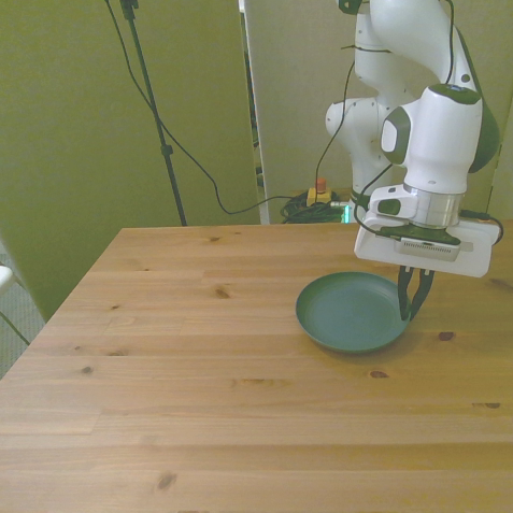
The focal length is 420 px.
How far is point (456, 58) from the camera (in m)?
0.660
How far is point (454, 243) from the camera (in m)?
0.601
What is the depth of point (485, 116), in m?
0.621
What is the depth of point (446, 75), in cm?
68.0
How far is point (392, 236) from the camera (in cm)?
61.6
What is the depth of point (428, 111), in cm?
52.5
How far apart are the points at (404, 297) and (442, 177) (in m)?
0.204
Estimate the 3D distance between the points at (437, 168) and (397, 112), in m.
0.124
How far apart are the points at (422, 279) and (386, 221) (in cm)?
11.4
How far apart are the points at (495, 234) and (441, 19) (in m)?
0.352
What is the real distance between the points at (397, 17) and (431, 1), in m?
0.060
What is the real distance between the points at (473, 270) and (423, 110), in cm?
24.1
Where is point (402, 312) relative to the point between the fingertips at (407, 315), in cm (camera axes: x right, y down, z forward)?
-1.0, -0.7, -1.4
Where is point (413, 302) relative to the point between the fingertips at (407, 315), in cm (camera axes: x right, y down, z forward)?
0.4, -2.4, -2.5
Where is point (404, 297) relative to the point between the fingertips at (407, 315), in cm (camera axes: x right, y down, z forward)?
-0.9, -3.3, -2.5
